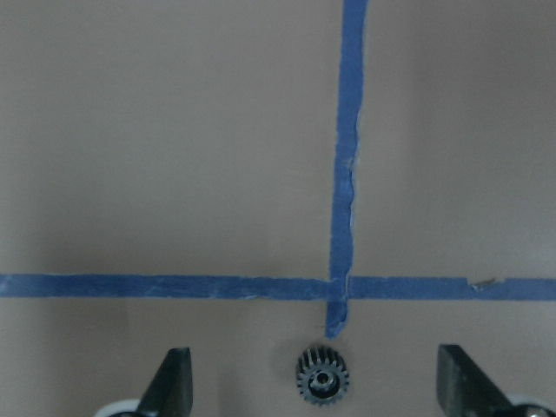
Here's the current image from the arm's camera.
measured depth of point (345,41)	15.8cm
depth of point (45,261)	16.6cm
point (454,374) vs point (442,182) farther	Point (442,182)
